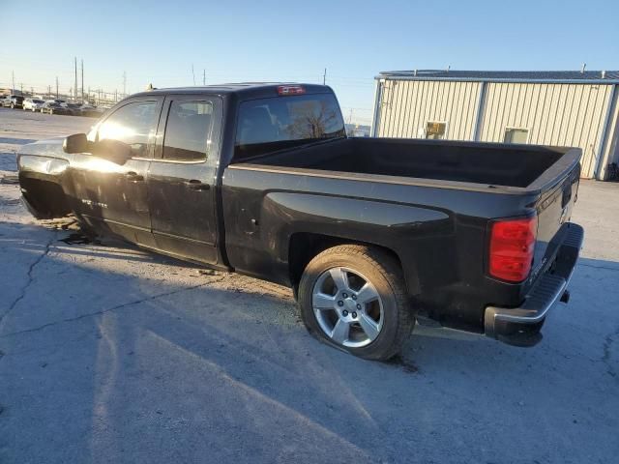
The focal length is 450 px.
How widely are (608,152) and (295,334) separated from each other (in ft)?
55.3

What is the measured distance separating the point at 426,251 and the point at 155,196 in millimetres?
2534

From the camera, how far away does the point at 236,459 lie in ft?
7.42

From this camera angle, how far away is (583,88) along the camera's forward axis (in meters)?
15.8

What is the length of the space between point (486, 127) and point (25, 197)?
647 inches

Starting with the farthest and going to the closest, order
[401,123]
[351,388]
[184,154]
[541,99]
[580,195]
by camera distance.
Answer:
[401,123] → [541,99] → [580,195] → [184,154] → [351,388]

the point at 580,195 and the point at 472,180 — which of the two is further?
the point at 580,195

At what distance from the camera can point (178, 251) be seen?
419cm

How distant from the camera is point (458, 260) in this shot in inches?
103

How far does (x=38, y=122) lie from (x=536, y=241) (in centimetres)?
3440

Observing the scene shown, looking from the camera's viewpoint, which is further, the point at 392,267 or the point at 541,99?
the point at 541,99

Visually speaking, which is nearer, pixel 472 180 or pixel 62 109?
pixel 472 180

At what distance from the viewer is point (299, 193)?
124 inches

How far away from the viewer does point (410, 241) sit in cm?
275

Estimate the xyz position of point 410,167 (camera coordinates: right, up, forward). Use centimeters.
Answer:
(107, 68, 480)

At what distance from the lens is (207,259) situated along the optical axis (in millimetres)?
3975

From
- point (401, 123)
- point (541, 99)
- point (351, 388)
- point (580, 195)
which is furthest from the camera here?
point (401, 123)

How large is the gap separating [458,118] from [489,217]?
56.1ft

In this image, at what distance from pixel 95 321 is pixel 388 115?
1798 cm

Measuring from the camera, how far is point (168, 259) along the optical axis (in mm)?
5066

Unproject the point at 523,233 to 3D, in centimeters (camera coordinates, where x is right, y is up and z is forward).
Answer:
(115, -1, 242)

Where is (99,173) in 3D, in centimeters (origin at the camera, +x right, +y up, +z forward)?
(-211, 59, 454)

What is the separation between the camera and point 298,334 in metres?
3.53
